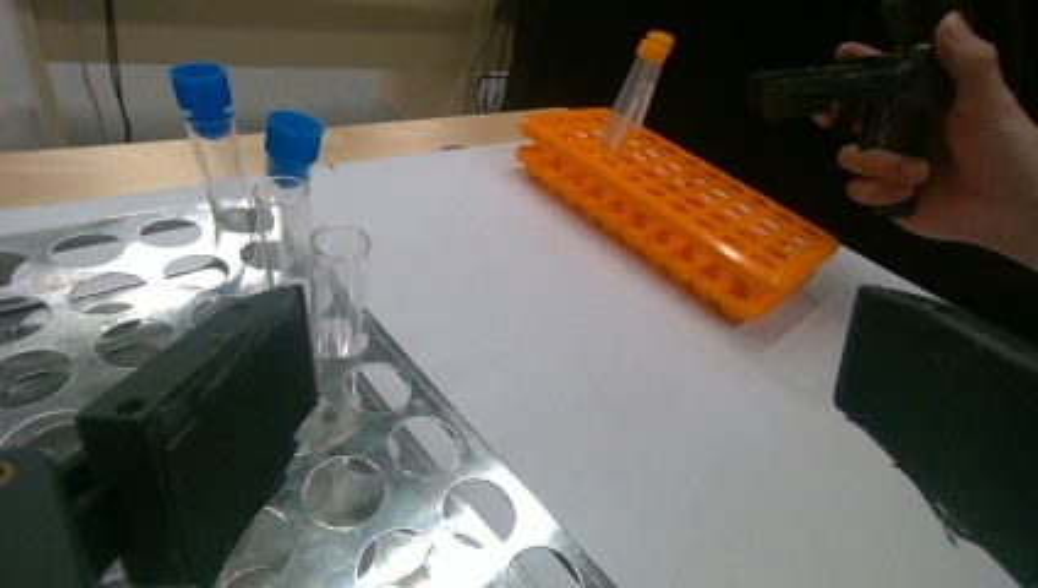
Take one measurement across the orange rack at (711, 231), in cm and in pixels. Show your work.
Physical span ~ 23.8 cm
Edge pixels: (522, 124), (796, 286)
Apparent span = sqrt((796 - 522)**2 + (286 - 124)**2) = 318 px
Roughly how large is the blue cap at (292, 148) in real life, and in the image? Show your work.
Physical span ~ 2.1 cm
Edge pixels: (290, 174), (295, 110)
Apparent span = sqrt((295 - 290)**2 + (174 - 110)**2) = 64 px
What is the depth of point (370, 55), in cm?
157.0
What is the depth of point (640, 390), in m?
0.29
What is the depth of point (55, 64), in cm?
116.7
